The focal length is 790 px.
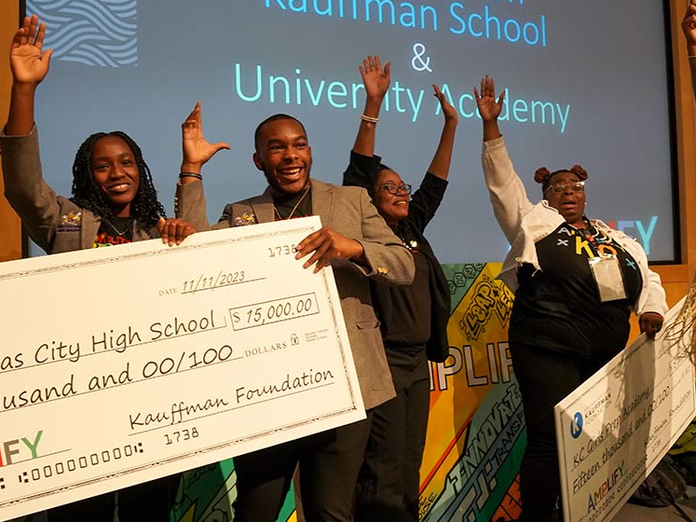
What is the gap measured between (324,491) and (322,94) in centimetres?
201

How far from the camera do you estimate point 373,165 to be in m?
2.79

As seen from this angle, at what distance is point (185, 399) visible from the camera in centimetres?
182

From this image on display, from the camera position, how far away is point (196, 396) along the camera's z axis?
183 centimetres

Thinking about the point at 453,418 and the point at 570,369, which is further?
the point at 453,418

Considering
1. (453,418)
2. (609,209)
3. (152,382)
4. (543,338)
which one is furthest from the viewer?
(609,209)

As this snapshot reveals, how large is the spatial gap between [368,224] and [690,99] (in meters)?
3.47

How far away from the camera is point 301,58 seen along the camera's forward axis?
11.5ft

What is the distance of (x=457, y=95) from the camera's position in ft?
13.0

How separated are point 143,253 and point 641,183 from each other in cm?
366

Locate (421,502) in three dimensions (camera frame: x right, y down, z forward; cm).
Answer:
(29, 98, 323)

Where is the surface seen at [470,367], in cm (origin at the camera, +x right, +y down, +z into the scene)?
(52, 45, 340)

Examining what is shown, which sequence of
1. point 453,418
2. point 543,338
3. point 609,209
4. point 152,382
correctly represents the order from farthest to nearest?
1. point 609,209
2. point 453,418
3. point 543,338
4. point 152,382

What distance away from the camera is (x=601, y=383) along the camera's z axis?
2.51m

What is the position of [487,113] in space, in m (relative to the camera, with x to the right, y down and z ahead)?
(0.55, -0.58, 3.14)

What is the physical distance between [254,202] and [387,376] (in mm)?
599

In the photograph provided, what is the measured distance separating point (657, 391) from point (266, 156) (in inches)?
63.8

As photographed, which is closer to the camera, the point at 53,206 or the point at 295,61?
the point at 53,206

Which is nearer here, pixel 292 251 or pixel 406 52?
pixel 292 251

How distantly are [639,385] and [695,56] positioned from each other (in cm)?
115

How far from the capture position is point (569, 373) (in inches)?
109

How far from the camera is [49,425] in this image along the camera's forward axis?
1.69 m

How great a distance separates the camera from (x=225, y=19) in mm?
3309
